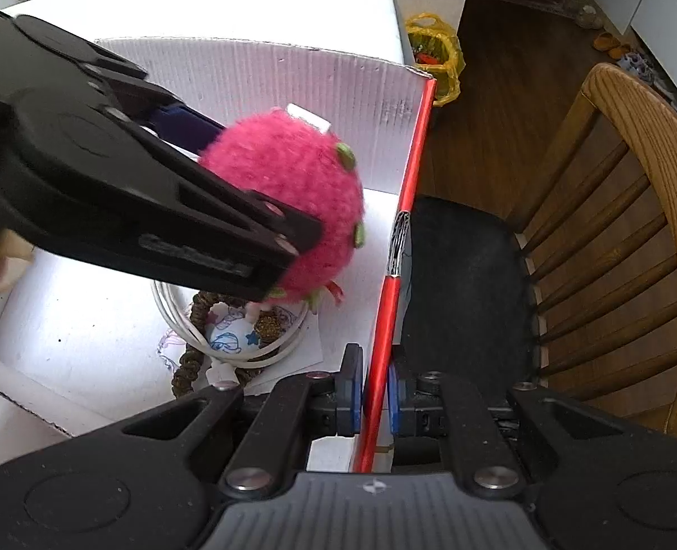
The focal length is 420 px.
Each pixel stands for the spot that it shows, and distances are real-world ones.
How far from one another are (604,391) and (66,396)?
1.549 ft

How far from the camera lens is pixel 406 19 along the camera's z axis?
1155mm

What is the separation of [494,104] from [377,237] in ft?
4.64

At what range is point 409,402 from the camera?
0.300ft

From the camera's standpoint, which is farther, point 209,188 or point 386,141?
point 386,141

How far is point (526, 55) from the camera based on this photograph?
160.8cm

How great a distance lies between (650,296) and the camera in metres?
0.93

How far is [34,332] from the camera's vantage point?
0.24 meters

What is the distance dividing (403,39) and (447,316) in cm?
37.1

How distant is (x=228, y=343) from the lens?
23.0 centimetres

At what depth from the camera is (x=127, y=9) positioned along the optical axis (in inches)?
16.68

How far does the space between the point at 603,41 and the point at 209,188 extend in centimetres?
244.8

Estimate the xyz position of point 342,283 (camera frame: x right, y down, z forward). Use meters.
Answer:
(0.002, 0.005, 0.259)

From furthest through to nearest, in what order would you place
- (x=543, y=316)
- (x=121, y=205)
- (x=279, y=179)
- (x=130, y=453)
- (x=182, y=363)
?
(x=543, y=316) → (x=182, y=363) → (x=279, y=179) → (x=121, y=205) → (x=130, y=453)

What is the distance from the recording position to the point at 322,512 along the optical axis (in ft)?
0.17

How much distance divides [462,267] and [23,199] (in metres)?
0.61

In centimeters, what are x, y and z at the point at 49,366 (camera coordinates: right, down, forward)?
(-19.3, 6.3, 22.7)

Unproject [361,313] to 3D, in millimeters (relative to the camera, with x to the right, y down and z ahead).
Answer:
(14, 23, 251)

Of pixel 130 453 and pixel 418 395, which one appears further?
pixel 418 395

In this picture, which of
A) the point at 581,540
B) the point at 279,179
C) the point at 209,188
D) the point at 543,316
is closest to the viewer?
the point at 581,540

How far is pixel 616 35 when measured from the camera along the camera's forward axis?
1.69 metres

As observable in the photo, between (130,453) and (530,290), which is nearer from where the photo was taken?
(130,453)

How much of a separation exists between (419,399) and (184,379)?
0.17m
